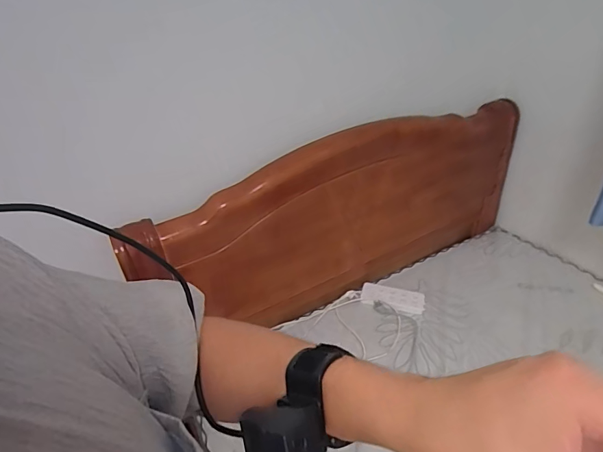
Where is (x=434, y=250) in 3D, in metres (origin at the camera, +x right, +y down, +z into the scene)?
(0.517, 0.094, 1.628)

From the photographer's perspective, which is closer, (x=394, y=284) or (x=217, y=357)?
(x=217, y=357)

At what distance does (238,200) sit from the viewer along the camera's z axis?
3.569 ft

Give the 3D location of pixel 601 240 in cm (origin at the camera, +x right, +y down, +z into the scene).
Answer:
(126.5, 5.8, 177.3)

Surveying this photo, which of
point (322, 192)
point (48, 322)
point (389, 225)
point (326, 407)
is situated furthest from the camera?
point (389, 225)

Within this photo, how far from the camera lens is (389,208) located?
134.8 cm

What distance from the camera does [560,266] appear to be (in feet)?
5.208

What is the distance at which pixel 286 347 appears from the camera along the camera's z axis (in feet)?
1.122

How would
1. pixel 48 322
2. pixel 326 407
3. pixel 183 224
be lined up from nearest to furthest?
pixel 48 322 < pixel 326 407 < pixel 183 224

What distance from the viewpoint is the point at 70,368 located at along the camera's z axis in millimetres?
217

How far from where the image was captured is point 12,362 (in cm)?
19.3

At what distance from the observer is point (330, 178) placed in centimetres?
117.4

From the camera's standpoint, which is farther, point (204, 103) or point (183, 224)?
point (183, 224)

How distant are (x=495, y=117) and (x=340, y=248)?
713 millimetres

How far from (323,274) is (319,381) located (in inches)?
42.02

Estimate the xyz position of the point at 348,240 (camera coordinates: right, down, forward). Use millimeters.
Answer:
(150, 44, 1322)

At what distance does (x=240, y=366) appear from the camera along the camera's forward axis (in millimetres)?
346

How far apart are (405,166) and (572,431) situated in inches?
45.83

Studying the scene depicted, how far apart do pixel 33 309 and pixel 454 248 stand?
161.9 cm

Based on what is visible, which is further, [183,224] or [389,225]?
[389,225]

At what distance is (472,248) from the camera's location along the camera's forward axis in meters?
1.659

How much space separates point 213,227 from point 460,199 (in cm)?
96.7

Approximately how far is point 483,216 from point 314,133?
993mm
